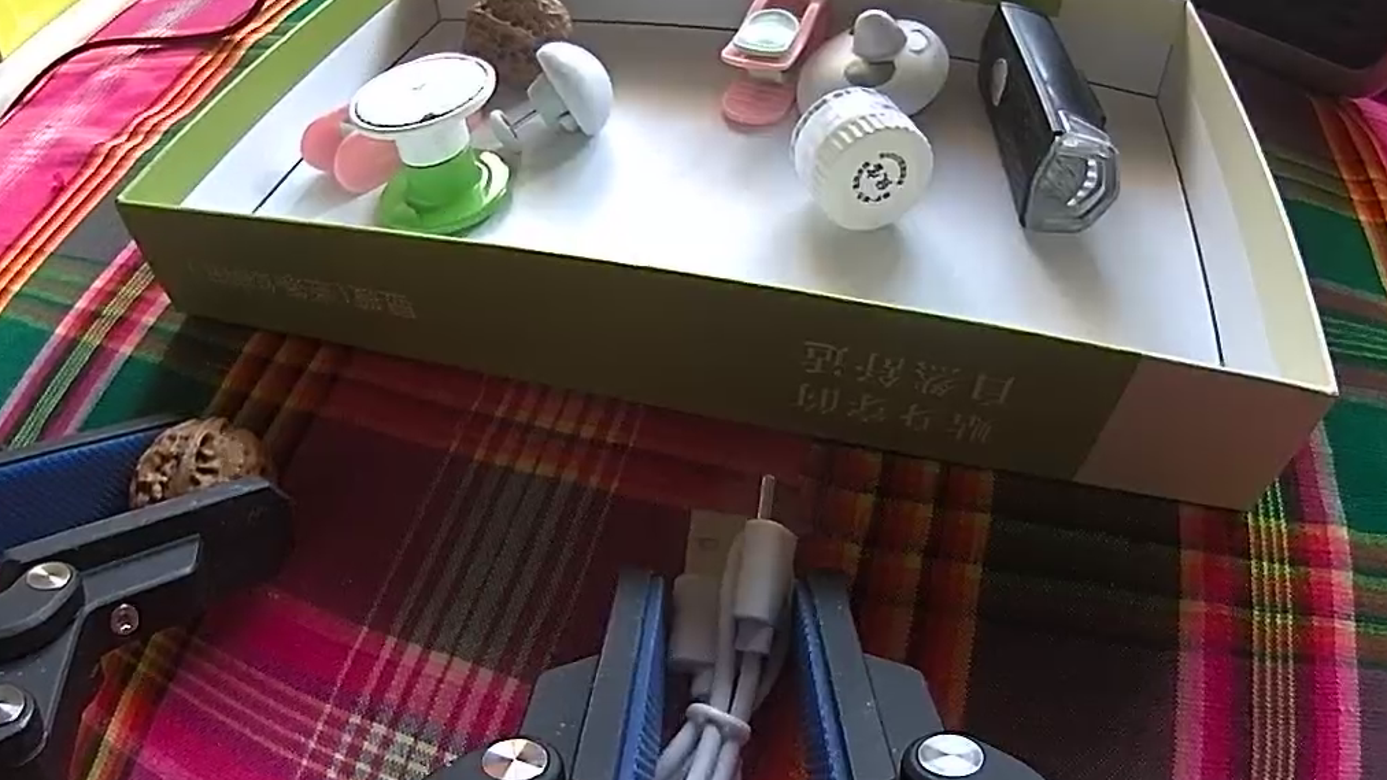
Operator: If a robot wrongly reported which side of the walnut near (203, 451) the round white gadget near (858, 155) is on, what did it report, left or right?
Robot: Left.
Operator: Suppose the walnut gets bumped rightward in the photo. Does that move it toward the centre?
Robot: Yes.
Operator: Suppose the photo is turned upside down. Does the round white gadget end up nearer the top than the walnut?
Robot: No.
Operator: Which image direction, right or left, takes a centred tool away from the shallow green-edged box near (1094, 384)?
Robot: Left.
